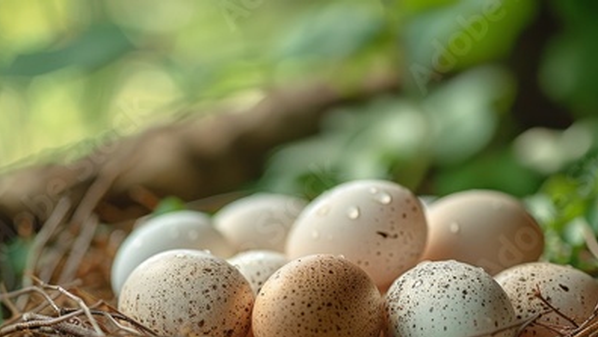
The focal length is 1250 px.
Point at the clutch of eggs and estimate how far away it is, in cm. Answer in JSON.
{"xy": [339, 271], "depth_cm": 39.7}
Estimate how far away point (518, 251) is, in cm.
45.9
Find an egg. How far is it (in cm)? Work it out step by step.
Location: (363, 228)
Endpoints: (293, 224), (426, 231)
Apparent size = √((426 − 293)² + (231 − 224)²) = 133 px
Physical size ≈ 4.7 cm
Distance = focal length × physical size ÷ apparent size = 1250 × 4.7 ÷ 133 = 44.2 cm
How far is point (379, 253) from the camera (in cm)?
43.5
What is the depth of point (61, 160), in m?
0.614
